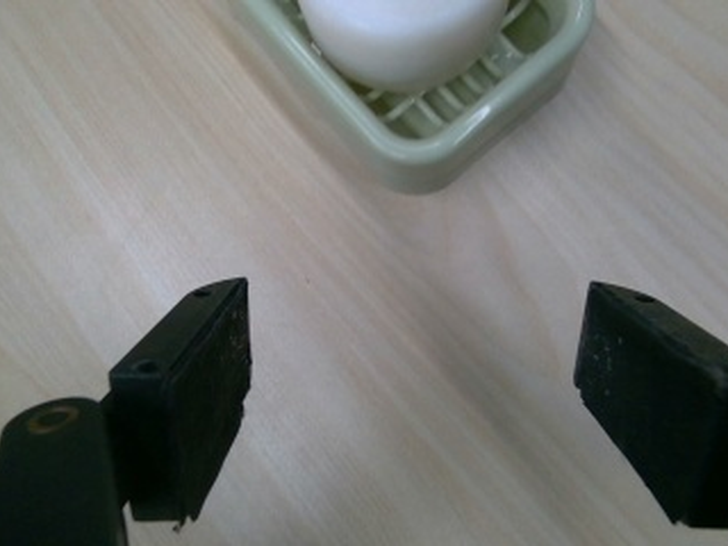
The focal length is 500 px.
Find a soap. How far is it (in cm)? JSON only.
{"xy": [401, 30], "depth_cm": 13.5}
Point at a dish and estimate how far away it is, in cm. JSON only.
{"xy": [476, 117], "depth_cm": 15.2}
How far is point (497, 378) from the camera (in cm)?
17.6
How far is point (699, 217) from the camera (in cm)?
17.3
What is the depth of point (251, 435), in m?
0.184
